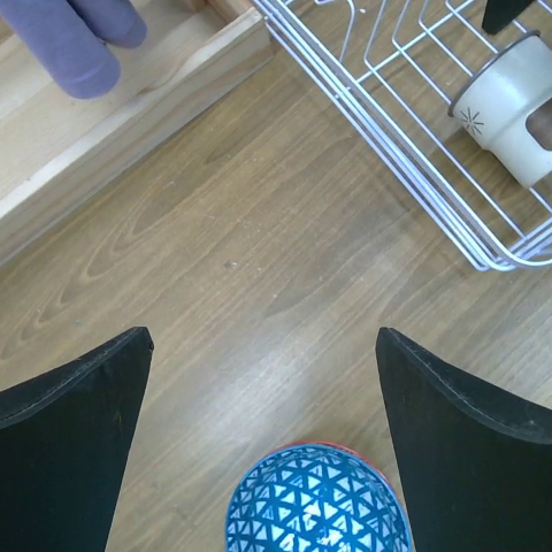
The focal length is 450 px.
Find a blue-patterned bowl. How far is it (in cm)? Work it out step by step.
Position in the image: (313, 497)
Endpoints: (232, 497), (396, 497)
Apparent size = 396 − 232 = 164 px
True size ≈ 10.5 cm
Distance = focal length × true size / apparent size = 450 × 10.5 / 164 = 28.8 cm
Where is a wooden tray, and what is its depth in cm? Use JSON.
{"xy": [8, 154], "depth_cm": 45.7}
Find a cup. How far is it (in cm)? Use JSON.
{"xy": [524, 108], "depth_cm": 29.9}
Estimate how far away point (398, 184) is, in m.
0.393
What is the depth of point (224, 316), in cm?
39.3
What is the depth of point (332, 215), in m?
0.397
